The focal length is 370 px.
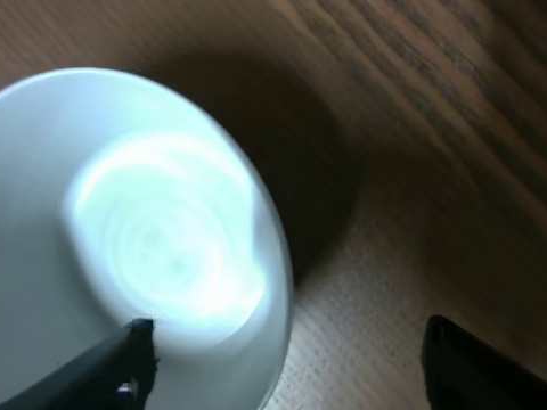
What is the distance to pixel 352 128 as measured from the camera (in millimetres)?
129

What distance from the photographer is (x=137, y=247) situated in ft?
0.48

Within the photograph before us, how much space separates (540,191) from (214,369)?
0.13 m

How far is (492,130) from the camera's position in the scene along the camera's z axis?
118 mm

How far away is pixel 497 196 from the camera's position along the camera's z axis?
0.12m

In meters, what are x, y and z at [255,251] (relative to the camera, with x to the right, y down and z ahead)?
(-0.007, 0.017, 0.138)

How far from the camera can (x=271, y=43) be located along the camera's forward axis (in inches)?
5.23

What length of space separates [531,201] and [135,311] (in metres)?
0.15

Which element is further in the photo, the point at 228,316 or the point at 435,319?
the point at 228,316

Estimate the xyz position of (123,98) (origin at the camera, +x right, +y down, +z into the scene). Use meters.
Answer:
(-0.048, -0.034, 0.118)

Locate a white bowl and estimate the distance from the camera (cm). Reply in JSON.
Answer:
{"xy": [107, 239], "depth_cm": 14.9}

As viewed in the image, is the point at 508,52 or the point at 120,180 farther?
the point at 120,180

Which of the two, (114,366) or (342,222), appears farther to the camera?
(342,222)

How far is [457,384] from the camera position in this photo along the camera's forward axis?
77 mm

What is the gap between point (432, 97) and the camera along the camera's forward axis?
0.12 m

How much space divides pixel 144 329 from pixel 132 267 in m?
0.06

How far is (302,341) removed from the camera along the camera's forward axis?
5.48 inches

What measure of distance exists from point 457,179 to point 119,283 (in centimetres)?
13.3
